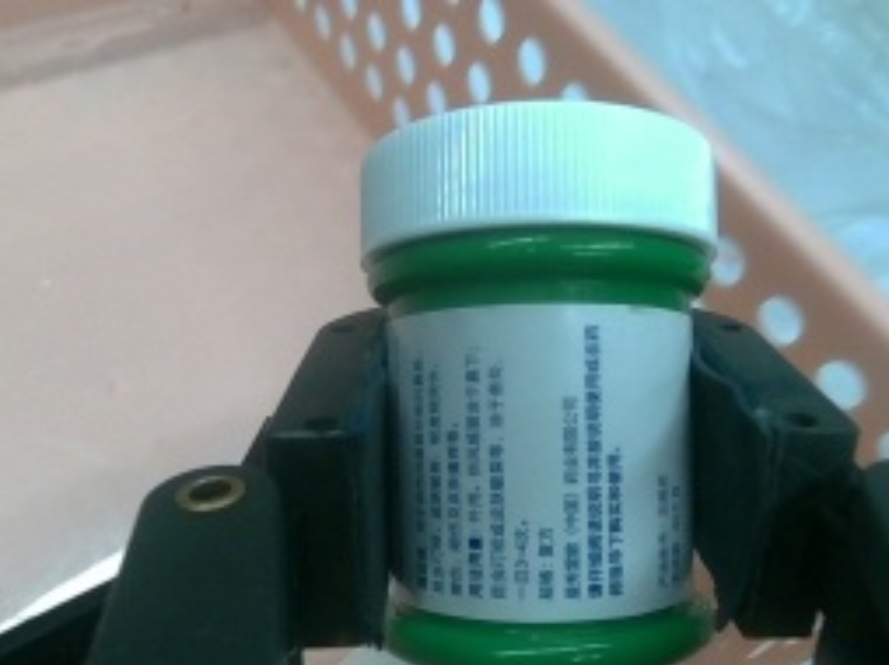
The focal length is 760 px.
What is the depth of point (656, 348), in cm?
9.1
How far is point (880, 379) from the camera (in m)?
0.121
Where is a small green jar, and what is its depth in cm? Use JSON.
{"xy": [537, 201], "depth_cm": 8.4}
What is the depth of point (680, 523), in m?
0.092
